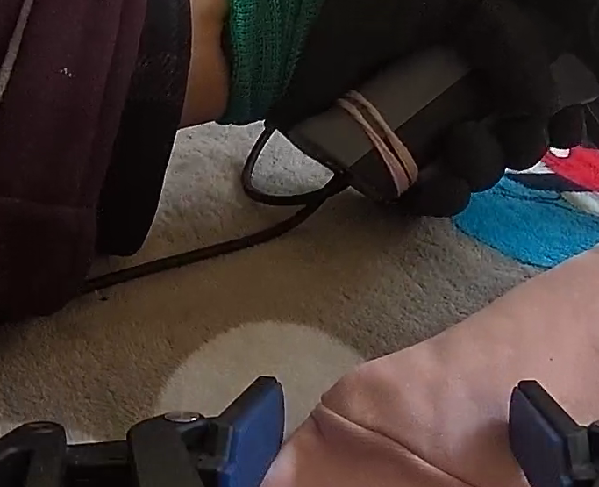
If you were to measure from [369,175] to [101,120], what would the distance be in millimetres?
95

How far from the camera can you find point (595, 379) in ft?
0.533

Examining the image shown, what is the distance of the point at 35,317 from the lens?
19.9 cm

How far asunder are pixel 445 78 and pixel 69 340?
15.4 centimetres

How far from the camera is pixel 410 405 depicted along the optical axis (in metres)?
0.147

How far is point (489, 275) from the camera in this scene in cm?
24.4

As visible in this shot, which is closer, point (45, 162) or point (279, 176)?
point (45, 162)

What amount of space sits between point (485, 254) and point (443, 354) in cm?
10.5

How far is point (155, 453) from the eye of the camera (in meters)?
0.084

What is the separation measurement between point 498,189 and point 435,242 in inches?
2.65

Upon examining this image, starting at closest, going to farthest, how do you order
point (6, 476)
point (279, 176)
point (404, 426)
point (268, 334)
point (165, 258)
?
1. point (6, 476)
2. point (404, 426)
3. point (268, 334)
4. point (165, 258)
5. point (279, 176)

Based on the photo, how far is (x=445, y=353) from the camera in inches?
6.32

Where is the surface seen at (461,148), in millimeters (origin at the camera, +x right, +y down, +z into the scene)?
(58, -34, 228)

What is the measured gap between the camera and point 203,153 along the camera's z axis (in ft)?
1.040

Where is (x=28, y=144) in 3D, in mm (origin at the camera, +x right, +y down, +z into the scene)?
(-75, -27, 168)

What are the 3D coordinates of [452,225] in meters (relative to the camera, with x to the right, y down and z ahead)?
(0.065, -0.008, 0.274)

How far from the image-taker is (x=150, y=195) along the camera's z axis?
21.5 centimetres

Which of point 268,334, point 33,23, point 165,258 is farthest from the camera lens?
point 165,258

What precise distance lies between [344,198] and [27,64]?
6.19 inches

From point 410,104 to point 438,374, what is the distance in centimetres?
10.6

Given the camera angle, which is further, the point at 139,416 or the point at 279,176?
the point at 279,176

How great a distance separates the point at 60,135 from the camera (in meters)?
0.172
